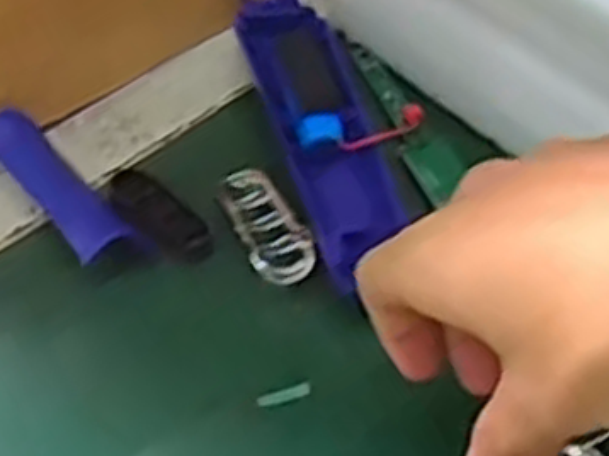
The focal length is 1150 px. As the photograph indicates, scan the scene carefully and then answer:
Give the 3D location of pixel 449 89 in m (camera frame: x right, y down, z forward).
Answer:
(0.059, -0.057, 0.470)

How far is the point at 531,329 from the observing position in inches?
10.80

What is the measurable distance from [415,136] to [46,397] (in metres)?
0.176

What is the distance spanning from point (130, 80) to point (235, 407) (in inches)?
6.52

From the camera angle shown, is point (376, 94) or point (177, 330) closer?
point (177, 330)

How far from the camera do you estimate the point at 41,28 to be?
0.444m

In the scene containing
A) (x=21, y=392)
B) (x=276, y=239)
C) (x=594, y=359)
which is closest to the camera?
(x=594, y=359)

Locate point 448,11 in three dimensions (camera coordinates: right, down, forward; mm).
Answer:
(56, -85, 447)

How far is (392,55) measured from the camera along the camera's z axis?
1.601ft

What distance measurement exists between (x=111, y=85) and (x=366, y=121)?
0.111 m

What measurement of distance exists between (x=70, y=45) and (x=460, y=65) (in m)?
0.157

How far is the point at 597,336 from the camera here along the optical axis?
25.7cm

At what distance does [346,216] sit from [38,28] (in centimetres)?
14.3

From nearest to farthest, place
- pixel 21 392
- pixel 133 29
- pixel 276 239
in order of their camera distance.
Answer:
pixel 21 392, pixel 276 239, pixel 133 29

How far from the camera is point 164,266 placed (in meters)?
0.424

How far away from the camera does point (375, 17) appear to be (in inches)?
19.11

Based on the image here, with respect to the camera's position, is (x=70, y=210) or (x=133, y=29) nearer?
(x=70, y=210)

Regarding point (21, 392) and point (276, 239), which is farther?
point (276, 239)

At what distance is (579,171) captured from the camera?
28.9 centimetres

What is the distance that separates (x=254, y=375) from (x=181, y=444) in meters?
0.035

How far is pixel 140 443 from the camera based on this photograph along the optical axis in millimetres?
374

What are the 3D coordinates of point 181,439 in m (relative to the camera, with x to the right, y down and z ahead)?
(-0.039, 0.067, 0.374)

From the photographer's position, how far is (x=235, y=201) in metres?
0.433
